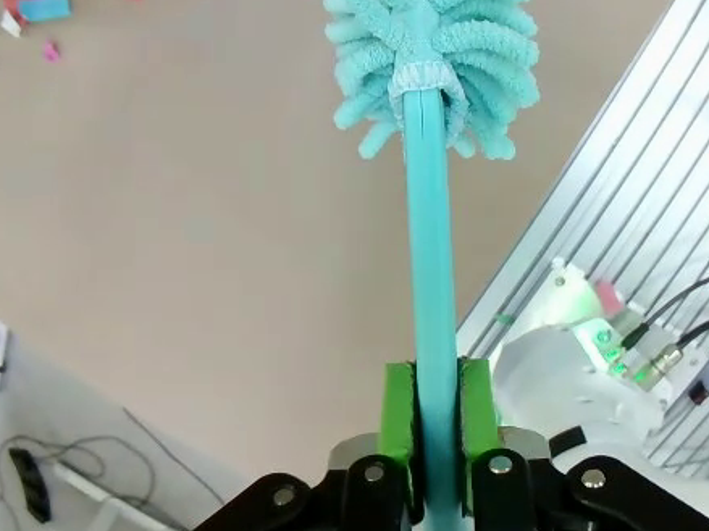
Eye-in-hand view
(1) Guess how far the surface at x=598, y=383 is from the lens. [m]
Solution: Approximately 0.525m
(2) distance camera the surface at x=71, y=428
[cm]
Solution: Approximately 174.8cm
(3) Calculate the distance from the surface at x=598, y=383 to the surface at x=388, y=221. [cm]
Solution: Approximately 26.3cm
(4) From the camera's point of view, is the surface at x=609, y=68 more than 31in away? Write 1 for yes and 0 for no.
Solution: 0
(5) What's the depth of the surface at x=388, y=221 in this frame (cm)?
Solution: Approximately 46.2cm
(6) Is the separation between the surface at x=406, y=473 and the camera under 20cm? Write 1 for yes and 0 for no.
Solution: 1
